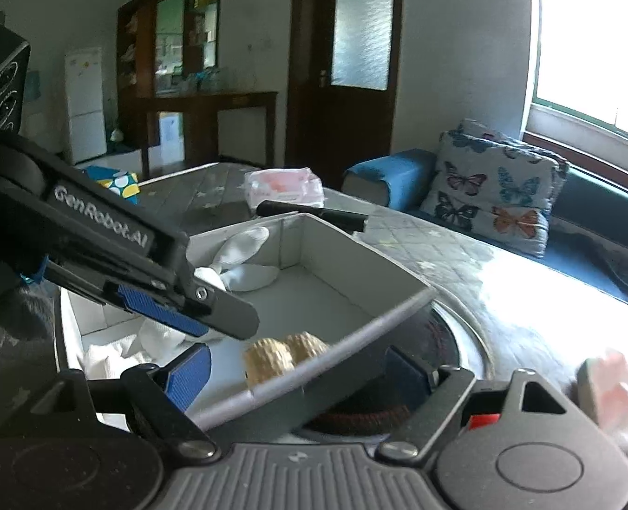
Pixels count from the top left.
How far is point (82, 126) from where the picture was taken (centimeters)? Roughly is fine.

322 cm.

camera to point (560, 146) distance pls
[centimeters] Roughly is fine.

165 cm.

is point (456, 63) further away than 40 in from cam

Yes.

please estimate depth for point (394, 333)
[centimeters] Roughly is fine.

26 cm.

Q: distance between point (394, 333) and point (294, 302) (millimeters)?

129 mm.

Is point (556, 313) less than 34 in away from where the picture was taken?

Yes.

